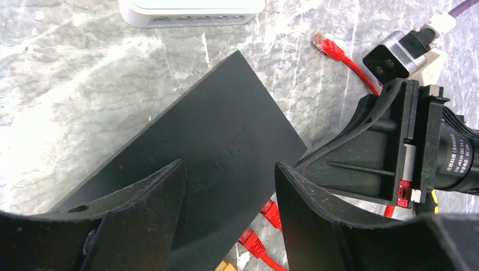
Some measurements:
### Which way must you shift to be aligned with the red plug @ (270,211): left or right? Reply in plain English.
With the gripper as reference, the red plug @ (270,211) sits to the right.

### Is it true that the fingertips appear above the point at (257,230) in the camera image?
Yes.

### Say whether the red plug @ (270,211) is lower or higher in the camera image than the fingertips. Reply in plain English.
In the camera image, the red plug @ (270,211) appears lower than the fingertips.

